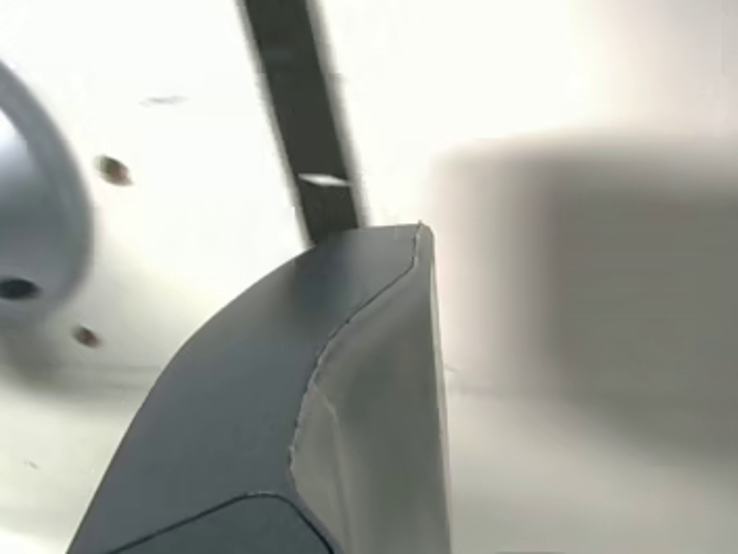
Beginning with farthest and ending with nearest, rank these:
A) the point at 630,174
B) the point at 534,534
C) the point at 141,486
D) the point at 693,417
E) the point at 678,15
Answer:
1. the point at 534,534
2. the point at 693,417
3. the point at 630,174
4. the point at 678,15
5. the point at 141,486

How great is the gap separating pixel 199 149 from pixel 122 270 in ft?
0.18

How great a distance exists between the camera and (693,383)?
21.2 centimetres

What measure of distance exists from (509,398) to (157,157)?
0.390ft

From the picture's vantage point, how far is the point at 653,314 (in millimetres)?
204

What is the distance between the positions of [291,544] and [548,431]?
180 mm

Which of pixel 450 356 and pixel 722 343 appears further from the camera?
pixel 450 356

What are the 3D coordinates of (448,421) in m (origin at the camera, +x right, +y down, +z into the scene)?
(0.025, 0.044, 0.248)

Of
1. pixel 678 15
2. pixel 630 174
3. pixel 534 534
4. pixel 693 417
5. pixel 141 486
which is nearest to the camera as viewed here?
pixel 141 486

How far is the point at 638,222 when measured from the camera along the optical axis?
0.19m

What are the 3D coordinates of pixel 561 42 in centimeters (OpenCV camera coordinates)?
(4.1, -5.0, 17.4)

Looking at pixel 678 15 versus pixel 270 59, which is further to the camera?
pixel 270 59

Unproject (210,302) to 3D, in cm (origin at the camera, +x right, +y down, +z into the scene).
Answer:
(-4.7, 0.8, 25.0)

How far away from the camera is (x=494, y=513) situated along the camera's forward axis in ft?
0.87

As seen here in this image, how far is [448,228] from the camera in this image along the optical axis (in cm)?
20.9

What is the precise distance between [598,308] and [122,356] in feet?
0.52

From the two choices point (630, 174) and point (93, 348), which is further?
point (93, 348)

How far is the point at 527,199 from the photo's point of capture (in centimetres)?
19.8

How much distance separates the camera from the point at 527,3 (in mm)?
172

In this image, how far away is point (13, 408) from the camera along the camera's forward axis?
12.31 inches

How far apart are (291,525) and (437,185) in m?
0.14

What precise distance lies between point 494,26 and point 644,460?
13.3cm

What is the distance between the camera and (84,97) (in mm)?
222
